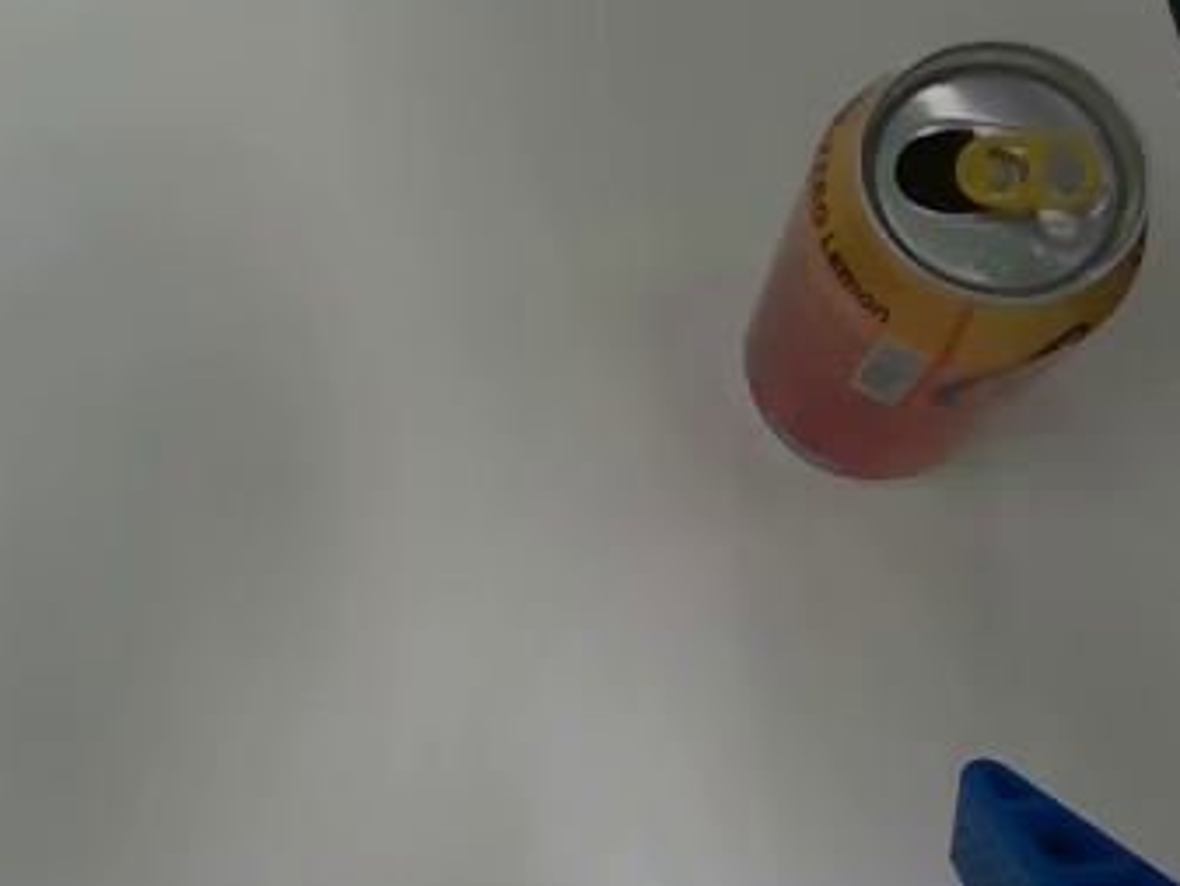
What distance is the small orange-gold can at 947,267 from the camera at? 256 millimeters.
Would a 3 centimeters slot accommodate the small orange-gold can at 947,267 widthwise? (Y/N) N.
